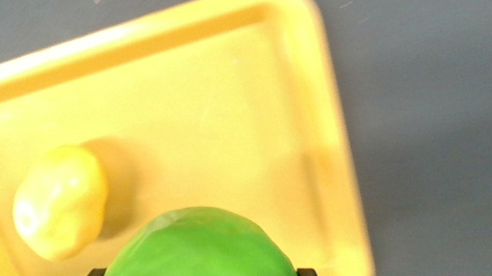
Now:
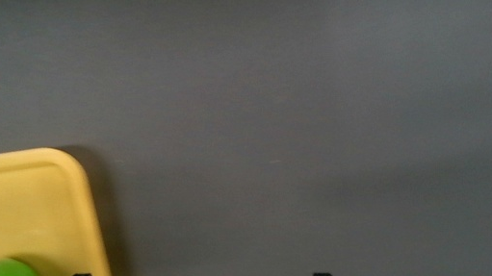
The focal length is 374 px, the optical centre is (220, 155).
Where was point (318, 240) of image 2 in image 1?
out of view
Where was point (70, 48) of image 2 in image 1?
out of view
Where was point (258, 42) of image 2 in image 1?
out of view
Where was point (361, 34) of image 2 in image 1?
out of view
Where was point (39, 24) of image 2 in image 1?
out of view
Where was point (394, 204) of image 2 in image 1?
out of view
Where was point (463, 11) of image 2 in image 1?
out of view
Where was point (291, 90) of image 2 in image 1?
out of view
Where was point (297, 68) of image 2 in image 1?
out of view
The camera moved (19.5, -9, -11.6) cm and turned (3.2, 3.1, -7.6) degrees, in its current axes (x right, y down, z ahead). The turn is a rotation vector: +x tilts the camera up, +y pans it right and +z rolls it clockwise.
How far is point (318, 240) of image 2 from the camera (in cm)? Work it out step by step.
Same point in image 1: out of view, so can't triangulate
Depth ≈ 41.5 cm
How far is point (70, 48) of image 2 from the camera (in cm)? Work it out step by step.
Same point in image 1: out of view, so can't triangulate
Depth ≈ 37.1 cm
